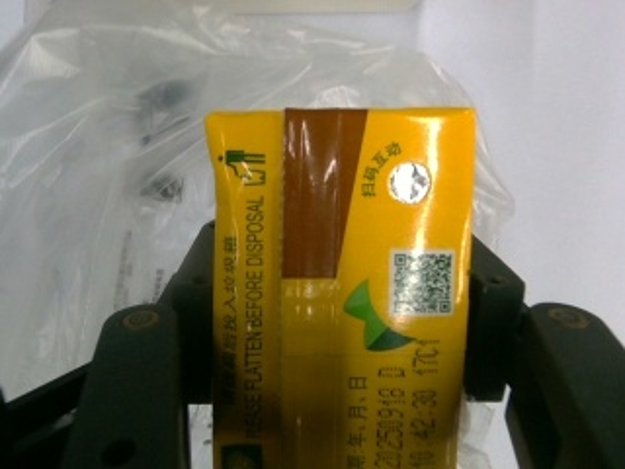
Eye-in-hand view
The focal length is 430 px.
Is a yellow drink carton visible? Return JSON.
Answer:
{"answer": true}
